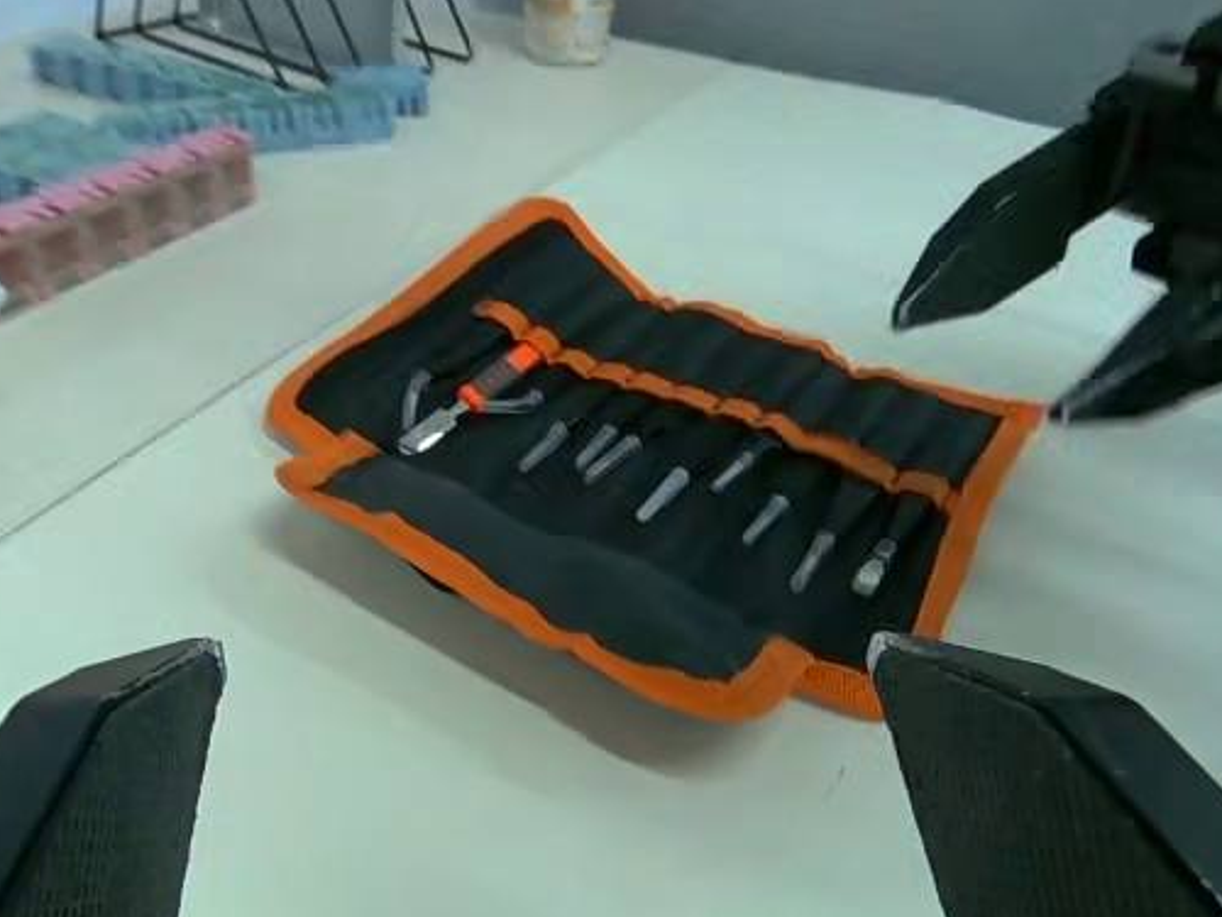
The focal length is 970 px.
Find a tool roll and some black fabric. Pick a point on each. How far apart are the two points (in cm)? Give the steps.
Tool roll: at (700, 502), depth ≈ 28.5 cm
Black fabric: at (683, 556), depth ≈ 26.7 cm
Offset across the image ≈ 1.8 cm
Depth offset = 28.5 − 26.7 = 1.8 cm
Total distance = √(offset across the image² + depth offset²) = √(1.8² + 1.8²) = 2.5 cm
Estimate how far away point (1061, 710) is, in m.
0.073
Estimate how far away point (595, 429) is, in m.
0.311
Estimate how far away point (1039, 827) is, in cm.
7.3
